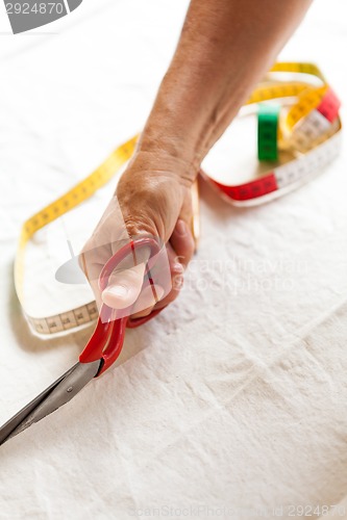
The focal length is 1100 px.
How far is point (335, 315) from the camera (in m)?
0.921
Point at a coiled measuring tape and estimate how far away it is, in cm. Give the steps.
Position in the image: (274, 137)
Edge pixels: (18, 287), (337, 100)
Size in the image = sqrt((337 - 18)**2 + (287 - 100)**2) = 370 px
Real size ~ 35.9 cm
Distance from the camera = focal length * real size / size in the image = 1100 * 35.9 / 370 = 106.7 cm
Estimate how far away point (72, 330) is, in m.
0.939
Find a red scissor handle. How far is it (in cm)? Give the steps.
Position in the image: (107, 318)
Edge pixels: (97, 374), (144, 237)
Size in the image = sqrt((144 - 97)**2 + (374 - 237)**2) = 145 px
Real size ~ 11.6 cm
Distance from the camera = focal length * real size / size in the image = 1100 * 11.6 / 145 = 88.0 cm
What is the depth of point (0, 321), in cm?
94.8
